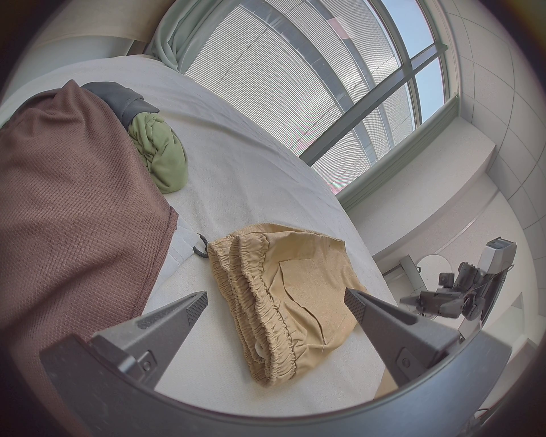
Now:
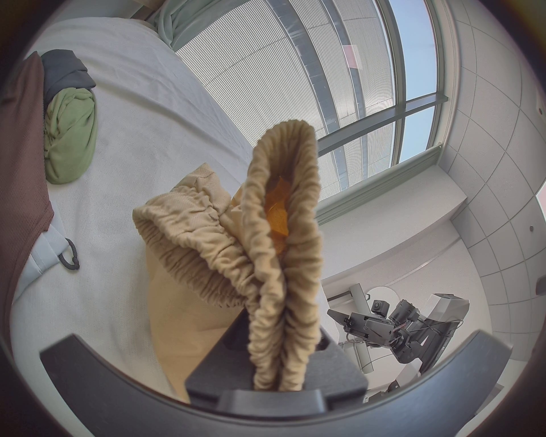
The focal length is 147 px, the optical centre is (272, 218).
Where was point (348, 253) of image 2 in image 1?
[393, 226]
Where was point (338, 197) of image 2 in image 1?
[371, 171]
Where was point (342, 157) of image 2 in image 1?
[363, 130]
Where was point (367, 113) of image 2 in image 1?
[374, 78]
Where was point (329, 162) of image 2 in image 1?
[351, 139]
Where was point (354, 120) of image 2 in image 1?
[364, 90]
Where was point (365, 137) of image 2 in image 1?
[381, 105]
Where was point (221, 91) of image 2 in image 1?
[236, 98]
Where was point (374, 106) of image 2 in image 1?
[379, 69]
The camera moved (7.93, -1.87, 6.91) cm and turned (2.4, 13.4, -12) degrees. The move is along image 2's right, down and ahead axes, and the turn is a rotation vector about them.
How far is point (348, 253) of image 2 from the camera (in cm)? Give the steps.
Match in image 1: (393, 226)
Lens distortion: too large to triangulate
Depth by eye ~ 185.5 cm
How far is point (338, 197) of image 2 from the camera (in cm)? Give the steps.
Match in image 1: (371, 171)
Lens distortion: too large to triangulate
Depth by eye ~ 181.0 cm
